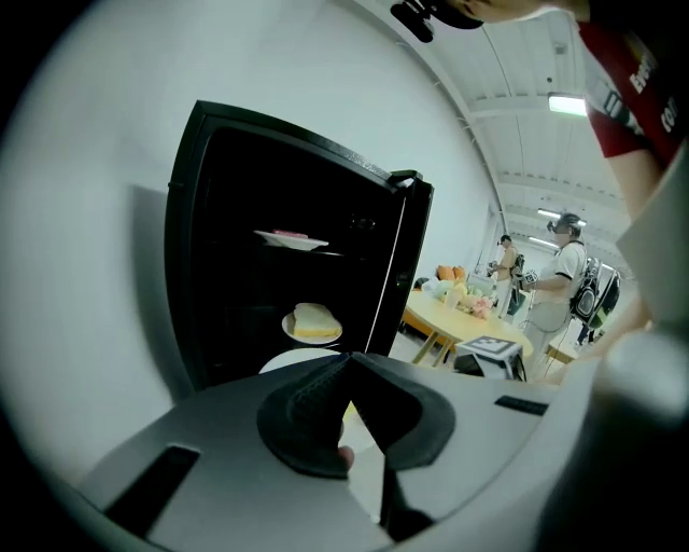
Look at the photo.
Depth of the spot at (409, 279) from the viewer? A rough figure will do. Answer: Depth: 12 inches.
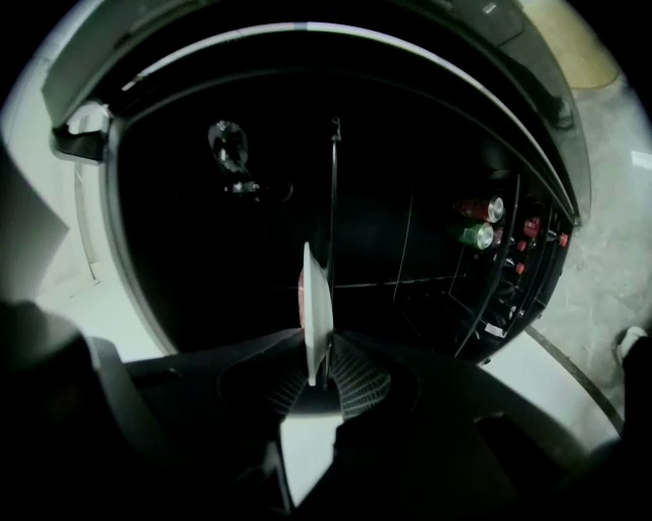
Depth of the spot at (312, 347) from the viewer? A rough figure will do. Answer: Depth: 3 inches.
